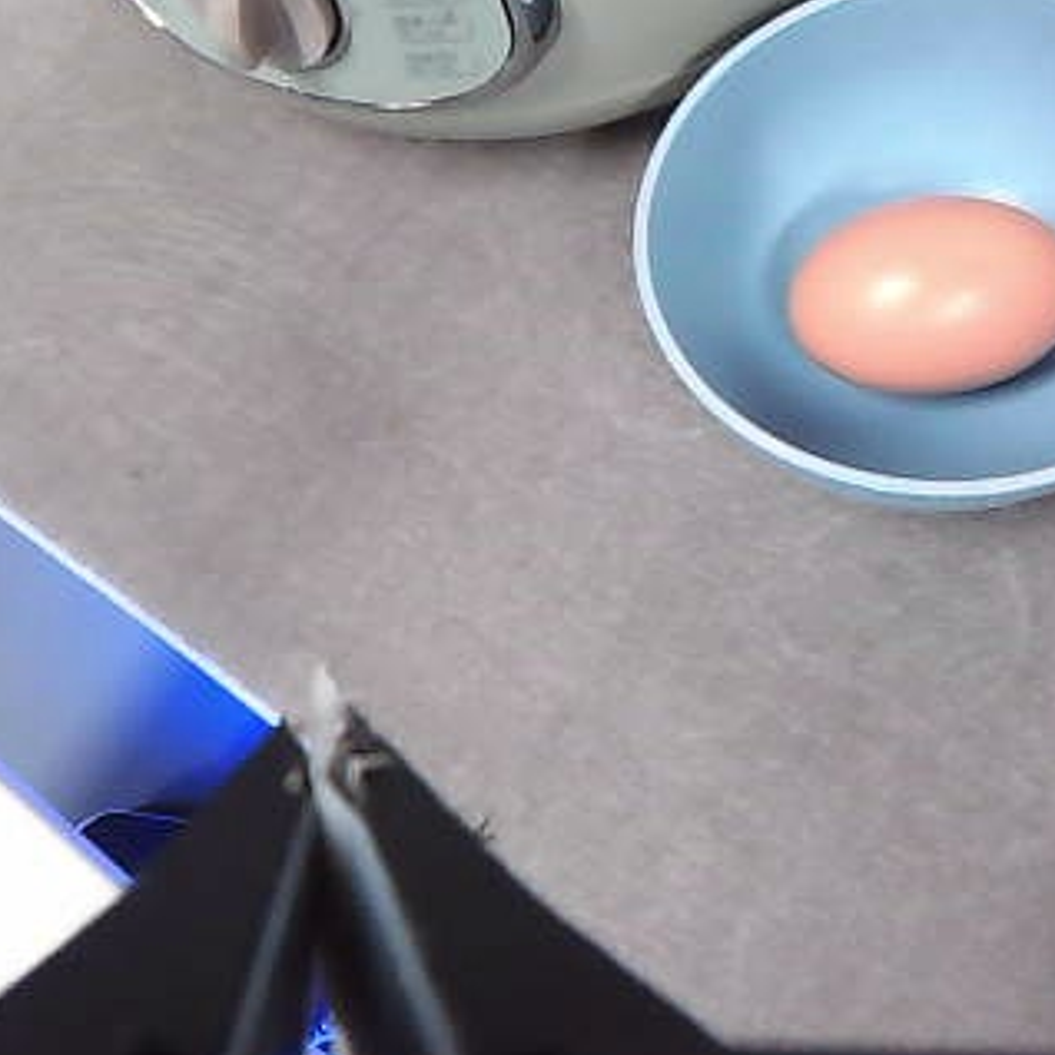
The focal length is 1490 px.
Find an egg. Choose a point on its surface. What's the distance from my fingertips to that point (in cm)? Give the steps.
Where the fingertips would meet: at (323, 751), depth ≈ 13.4 cm
Egg: at (937, 296), depth ≈ 32.1 cm
Ahead = object depth − fingertip depth = 32.1 − 13.4 = 18.7 cm
Right of the fingertips ≈ 13.1 cm
Down from the fingertips ≈ -6.1 cm
Distance = √(ahead² + right² + down²) = √(18.7² + 13.1² + (-6.1)²) = 23.6 cm
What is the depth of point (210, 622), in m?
0.38
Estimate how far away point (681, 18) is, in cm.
33.7
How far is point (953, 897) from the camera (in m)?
0.31
